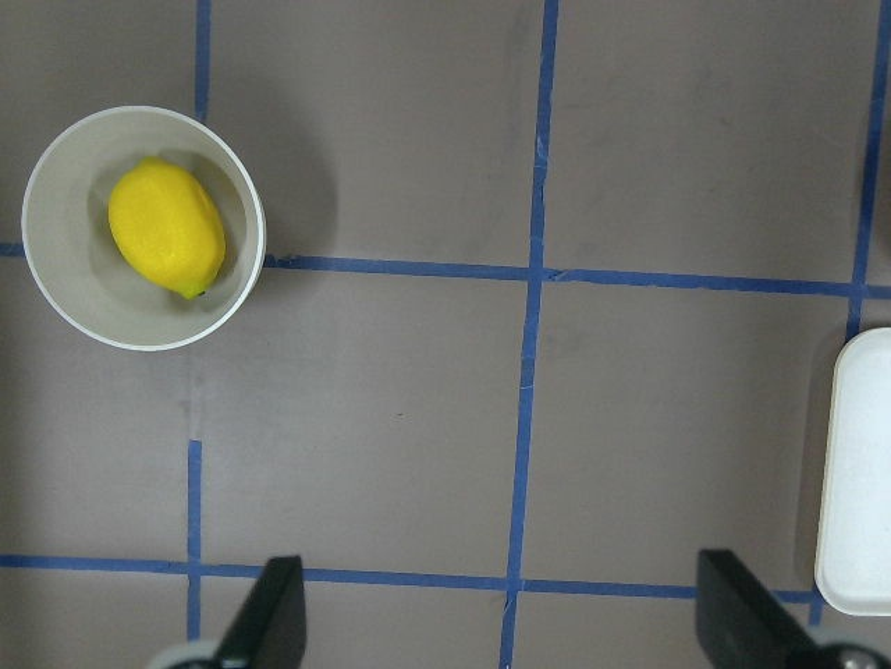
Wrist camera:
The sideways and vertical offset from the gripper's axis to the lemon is 19.2 cm to the left and 9.2 cm up.
